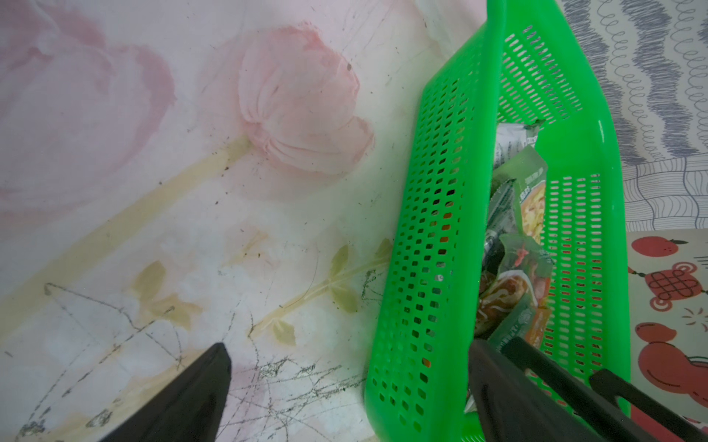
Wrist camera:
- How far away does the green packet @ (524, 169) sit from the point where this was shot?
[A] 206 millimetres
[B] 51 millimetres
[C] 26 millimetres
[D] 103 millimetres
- A
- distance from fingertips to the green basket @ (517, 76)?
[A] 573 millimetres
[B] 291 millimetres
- B
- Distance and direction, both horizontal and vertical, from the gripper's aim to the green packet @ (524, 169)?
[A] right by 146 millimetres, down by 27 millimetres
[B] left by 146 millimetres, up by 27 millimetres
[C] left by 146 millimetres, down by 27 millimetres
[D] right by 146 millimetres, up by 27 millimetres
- D
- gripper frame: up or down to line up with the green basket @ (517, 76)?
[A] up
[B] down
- A
